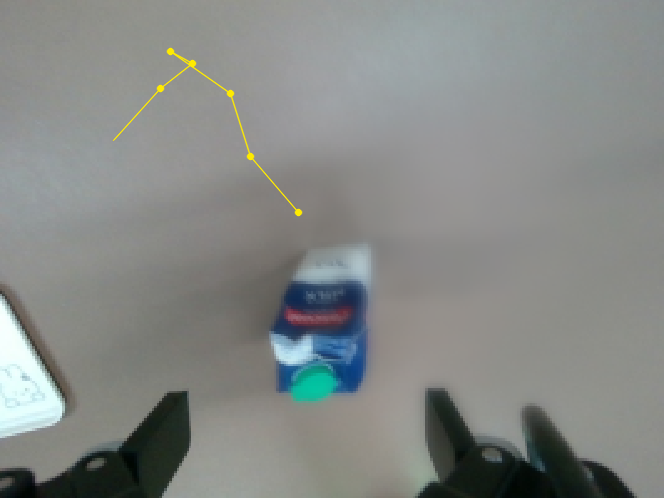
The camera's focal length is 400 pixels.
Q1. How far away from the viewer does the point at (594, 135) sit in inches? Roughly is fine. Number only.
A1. 17

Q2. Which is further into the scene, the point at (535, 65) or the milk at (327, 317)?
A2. point at (535, 65)

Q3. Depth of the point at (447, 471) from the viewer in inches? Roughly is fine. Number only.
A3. 5

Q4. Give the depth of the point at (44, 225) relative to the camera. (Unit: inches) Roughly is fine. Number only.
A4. 19

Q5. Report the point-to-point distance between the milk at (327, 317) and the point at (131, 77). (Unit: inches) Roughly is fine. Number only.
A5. 13

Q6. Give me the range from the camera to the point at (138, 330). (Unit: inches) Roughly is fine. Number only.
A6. 21

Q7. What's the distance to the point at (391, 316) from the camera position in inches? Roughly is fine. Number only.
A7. 20

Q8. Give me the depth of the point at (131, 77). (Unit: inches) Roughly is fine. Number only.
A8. 17

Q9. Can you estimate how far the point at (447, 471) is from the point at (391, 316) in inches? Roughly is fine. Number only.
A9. 15

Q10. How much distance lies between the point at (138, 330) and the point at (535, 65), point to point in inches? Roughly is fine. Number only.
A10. 22

